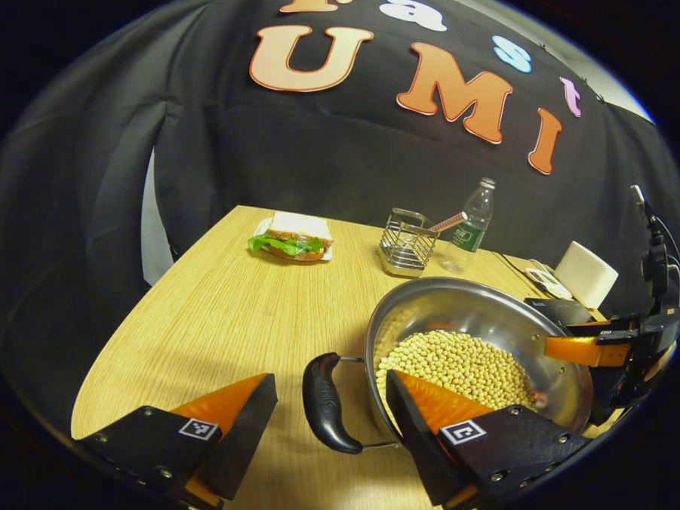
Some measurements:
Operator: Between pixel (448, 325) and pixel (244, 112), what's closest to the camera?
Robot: pixel (448, 325)
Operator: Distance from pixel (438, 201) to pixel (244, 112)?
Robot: 63.8 centimeters
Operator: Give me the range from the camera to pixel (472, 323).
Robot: 26.8 centimeters
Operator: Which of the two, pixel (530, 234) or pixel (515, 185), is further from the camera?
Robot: pixel (530, 234)
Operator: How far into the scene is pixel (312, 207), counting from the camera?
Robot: 69.0 centimeters
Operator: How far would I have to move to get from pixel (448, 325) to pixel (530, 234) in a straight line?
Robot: 80.0 centimeters
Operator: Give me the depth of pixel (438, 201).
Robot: 68.0 centimeters
